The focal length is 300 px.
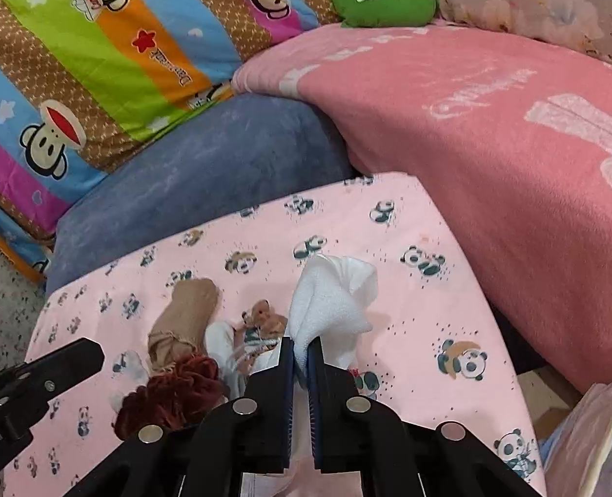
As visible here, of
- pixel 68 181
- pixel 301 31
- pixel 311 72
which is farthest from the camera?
pixel 301 31

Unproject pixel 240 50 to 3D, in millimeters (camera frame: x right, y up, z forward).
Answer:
(-189, 593, 745)

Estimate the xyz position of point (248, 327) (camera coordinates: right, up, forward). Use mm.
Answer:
(-46, -62, 231)

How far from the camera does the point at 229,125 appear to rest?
2.075ft

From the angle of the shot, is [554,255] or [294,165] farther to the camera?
[294,165]

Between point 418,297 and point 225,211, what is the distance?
17.01 inches

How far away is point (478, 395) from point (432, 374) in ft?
0.115

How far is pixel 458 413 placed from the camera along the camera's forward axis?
0.149 meters

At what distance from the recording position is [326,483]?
0.471 feet

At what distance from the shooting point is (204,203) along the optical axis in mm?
534

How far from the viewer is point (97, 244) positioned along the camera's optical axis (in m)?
0.469

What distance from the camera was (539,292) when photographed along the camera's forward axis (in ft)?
0.871

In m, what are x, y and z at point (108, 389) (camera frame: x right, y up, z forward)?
(-0.203, -0.139, 0.236)

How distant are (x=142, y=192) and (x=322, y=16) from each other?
0.812m

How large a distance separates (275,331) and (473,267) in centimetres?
30.0

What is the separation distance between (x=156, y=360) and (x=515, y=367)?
473mm

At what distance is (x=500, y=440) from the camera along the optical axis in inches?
4.97

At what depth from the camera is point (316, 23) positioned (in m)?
0.804

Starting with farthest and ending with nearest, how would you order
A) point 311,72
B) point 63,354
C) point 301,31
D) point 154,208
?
point 301,31
point 311,72
point 154,208
point 63,354

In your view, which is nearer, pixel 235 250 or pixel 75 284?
pixel 235 250

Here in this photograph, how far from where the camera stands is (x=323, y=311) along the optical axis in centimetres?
11.7

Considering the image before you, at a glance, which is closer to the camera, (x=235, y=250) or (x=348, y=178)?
(x=235, y=250)

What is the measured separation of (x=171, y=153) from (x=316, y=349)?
0.697m
